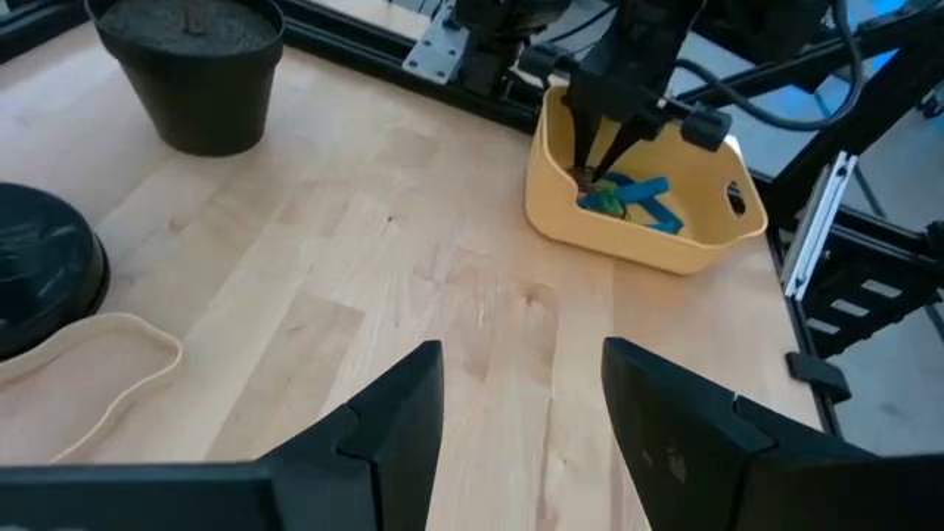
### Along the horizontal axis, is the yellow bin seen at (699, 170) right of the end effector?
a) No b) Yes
b

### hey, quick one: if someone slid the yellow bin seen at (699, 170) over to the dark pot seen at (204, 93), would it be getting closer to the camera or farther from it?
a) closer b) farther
a

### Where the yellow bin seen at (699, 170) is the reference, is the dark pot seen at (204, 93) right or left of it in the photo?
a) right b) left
b

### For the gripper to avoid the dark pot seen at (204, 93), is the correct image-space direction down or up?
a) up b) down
b

